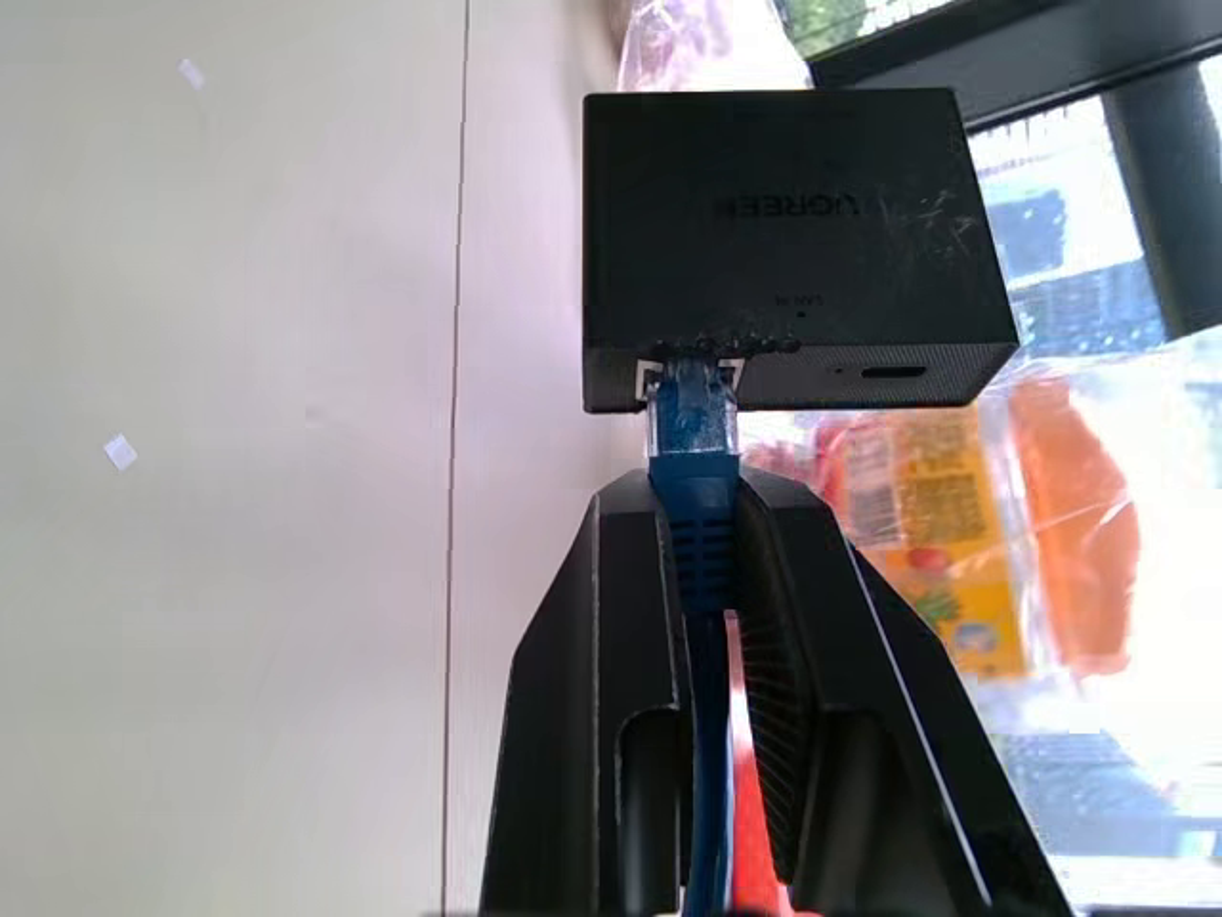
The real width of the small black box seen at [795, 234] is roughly five centimetres.
